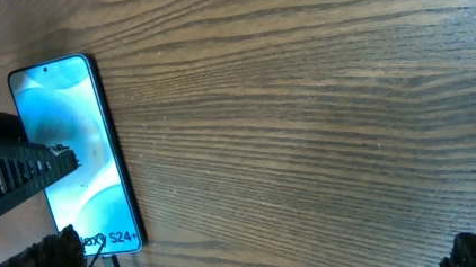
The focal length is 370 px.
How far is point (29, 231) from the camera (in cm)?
50.8
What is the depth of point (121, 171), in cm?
27.3
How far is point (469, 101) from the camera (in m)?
0.120
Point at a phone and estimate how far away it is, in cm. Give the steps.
Position in the image: (55, 88)
Edge pixels: (48, 62), (106, 253)
Apparent span = sqrt((106 - 48)**2 + (253 - 62)**2) = 200 px
True span ~ 15.7 cm
Depth = focal length * true span / apparent span = 370 * 15.7 / 200 = 29.0 cm
